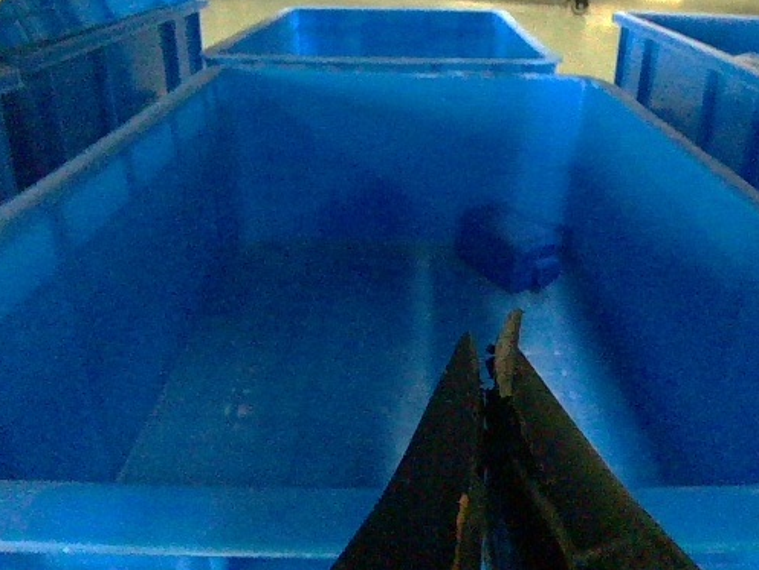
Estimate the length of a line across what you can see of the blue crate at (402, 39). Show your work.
Actual size ≈ 31.3 cm
Edges: (237, 36), (538, 42)
Apparent size = √((538 − 237)² + (42 − 36)²) = 301 px
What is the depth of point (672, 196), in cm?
34.7
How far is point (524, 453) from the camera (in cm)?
7.6
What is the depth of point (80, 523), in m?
0.12
